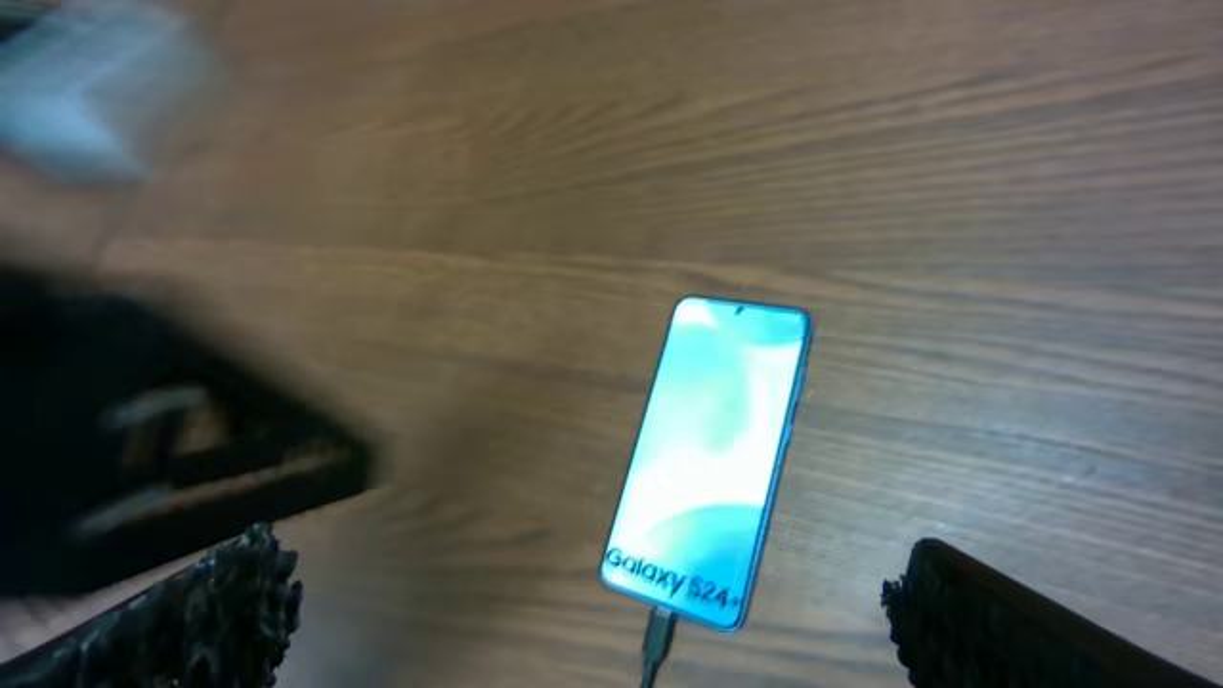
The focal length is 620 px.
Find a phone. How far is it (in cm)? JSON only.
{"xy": [690, 526], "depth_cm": 29.9}
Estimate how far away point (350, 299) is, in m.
0.476
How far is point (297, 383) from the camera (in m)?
0.470
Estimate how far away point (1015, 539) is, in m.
0.250
